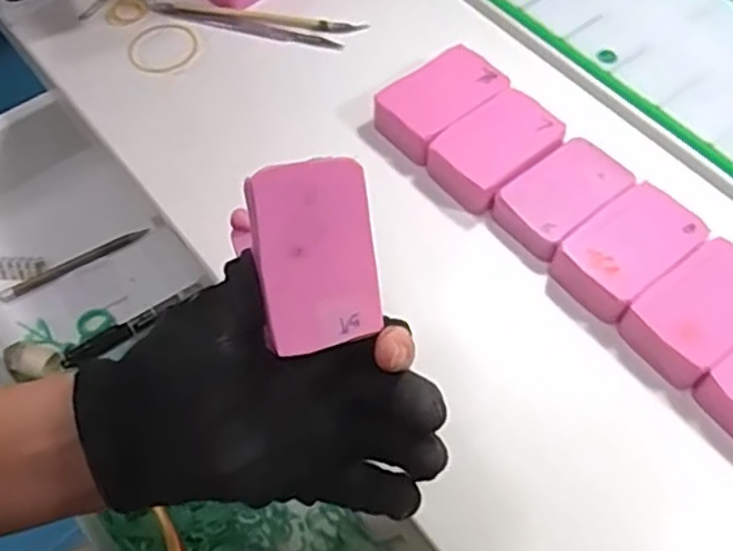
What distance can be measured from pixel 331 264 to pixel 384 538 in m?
0.208

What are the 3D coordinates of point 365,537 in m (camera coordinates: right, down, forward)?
(0.000, 0.149, 0.420)

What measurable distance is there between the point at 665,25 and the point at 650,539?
0.325 metres

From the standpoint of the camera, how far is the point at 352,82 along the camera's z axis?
0.463 m

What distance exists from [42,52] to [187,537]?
0.319 m

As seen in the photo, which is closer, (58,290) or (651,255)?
(651,255)

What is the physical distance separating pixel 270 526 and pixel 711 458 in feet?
0.794

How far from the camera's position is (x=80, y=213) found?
21.34 inches

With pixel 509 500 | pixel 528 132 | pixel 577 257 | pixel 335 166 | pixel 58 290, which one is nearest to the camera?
pixel 335 166

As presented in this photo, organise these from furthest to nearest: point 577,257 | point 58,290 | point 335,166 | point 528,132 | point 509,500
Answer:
point 58,290 → point 528,132 → point 577,257 → point 509,500 → point 335,166

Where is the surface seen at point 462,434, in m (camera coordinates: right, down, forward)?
(0.044, 0.073, 0.341)

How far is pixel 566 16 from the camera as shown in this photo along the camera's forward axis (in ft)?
1.583

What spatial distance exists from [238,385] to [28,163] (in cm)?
34.4

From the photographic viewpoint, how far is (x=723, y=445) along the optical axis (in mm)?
339

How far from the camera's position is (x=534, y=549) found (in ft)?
1.039

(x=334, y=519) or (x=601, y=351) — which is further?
(x=334, y=519)

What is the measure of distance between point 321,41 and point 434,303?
213 mm

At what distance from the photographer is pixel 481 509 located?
1.067 ft

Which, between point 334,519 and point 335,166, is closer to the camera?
point 335,166

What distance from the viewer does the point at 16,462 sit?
0.285 m

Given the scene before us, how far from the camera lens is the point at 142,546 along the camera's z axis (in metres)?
0.428

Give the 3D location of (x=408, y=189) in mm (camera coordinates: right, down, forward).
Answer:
(24, -48, 415)

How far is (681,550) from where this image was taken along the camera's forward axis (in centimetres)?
31.7
